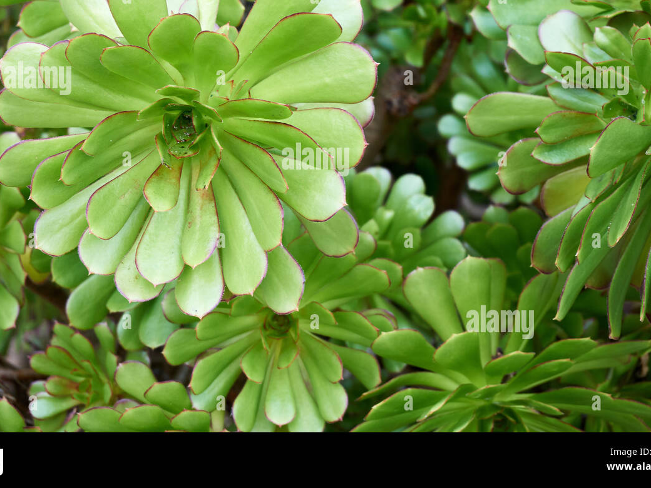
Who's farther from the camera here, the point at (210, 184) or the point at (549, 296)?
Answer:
The point at (549, 296).
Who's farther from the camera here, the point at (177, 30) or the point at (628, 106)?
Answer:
The point at (628, 106).
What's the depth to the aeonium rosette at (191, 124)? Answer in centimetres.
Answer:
39.7 cm.
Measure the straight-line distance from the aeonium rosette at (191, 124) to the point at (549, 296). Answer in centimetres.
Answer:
22.4 cm.
